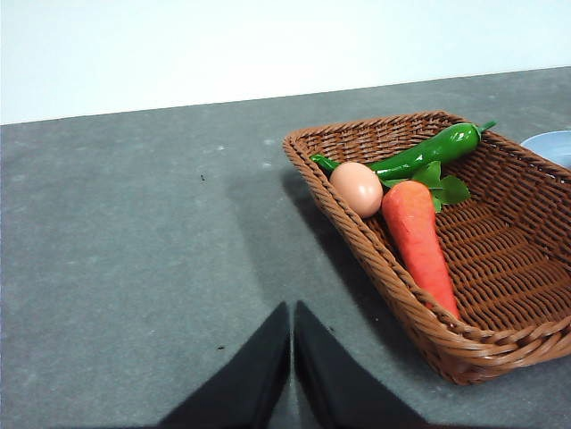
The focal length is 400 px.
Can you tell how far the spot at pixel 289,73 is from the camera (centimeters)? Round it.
71 cm
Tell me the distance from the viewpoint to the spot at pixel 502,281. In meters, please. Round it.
0.29 m
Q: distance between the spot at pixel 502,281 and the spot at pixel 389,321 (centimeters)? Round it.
9 cm
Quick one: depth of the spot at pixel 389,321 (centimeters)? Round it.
28 cm
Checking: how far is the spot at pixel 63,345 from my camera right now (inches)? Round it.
11 in
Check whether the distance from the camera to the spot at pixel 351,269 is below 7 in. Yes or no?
No
